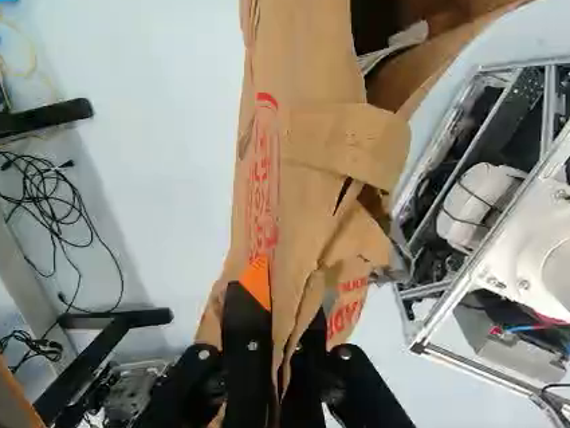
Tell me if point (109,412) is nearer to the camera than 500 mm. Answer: No
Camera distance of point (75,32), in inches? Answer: 39.8 in
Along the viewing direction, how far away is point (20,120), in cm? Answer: 102.2 cm
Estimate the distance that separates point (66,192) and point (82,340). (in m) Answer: 0.781 m
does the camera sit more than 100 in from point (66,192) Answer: No
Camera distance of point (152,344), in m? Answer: 1.473 m
